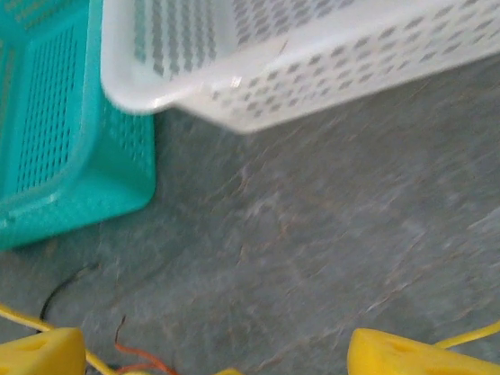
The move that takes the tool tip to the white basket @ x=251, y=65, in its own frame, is 0.5 in to the right, 2.5 in up and 3.3 in forward.
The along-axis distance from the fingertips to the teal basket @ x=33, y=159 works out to 11.4 in.
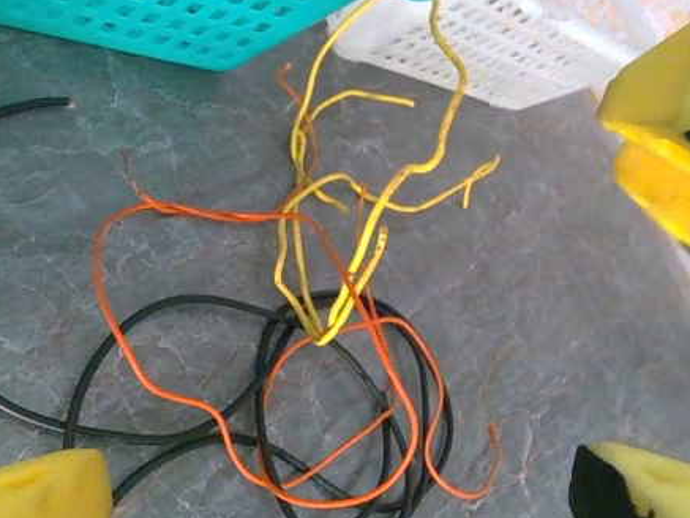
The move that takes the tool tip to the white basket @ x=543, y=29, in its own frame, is 4.1 in to the right, 1.4 in up and 10.6 in forward.
